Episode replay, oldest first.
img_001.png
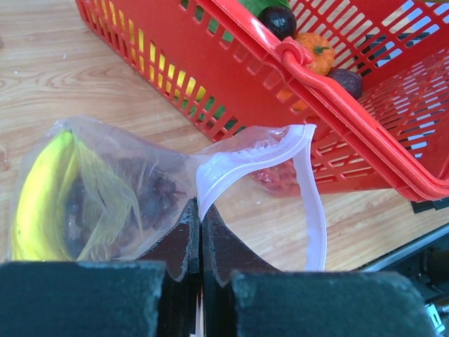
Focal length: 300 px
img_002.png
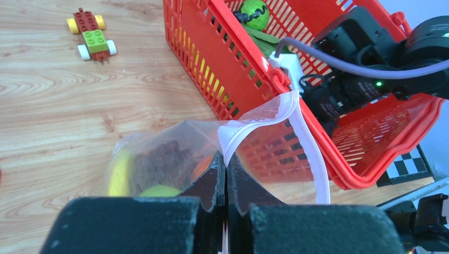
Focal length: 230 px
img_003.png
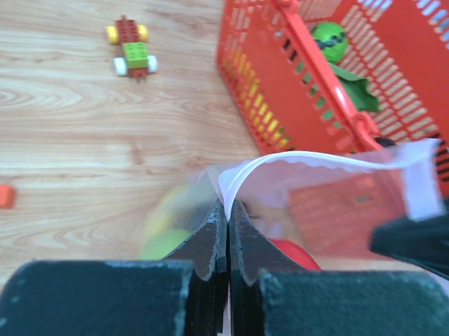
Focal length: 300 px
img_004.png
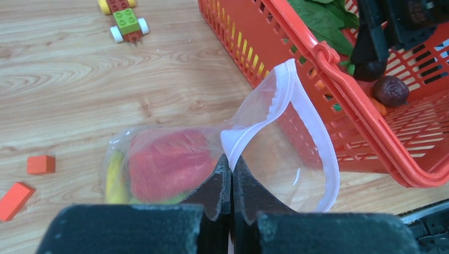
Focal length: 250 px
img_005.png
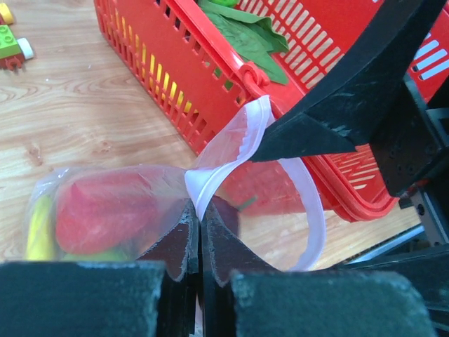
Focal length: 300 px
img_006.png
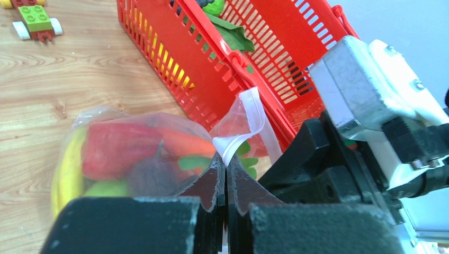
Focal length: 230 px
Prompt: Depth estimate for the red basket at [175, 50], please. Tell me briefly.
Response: The red basket at [175, 50] sits about 366 millimeters away.

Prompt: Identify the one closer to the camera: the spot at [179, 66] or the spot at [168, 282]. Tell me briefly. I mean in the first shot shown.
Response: It looks like the spot at [168, 282] is nearer.

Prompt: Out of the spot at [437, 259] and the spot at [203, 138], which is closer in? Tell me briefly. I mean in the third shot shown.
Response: The spot at [437, 259] is in front.

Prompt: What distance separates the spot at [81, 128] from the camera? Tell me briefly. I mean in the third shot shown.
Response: That's 443 millimeters.

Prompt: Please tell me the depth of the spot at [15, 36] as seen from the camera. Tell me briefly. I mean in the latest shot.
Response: That's 380 millimeters.

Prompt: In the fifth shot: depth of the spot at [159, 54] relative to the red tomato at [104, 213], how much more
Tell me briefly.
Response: I'd say 81 millimeters.

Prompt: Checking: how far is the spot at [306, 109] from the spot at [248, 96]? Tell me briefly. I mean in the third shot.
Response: Close to 145 millimeters.

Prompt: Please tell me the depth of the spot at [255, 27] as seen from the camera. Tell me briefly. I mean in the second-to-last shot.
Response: Roughly 518 millimeters.

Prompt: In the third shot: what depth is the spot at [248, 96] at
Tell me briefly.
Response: Roughly 462 millimeters from the viewpoint.

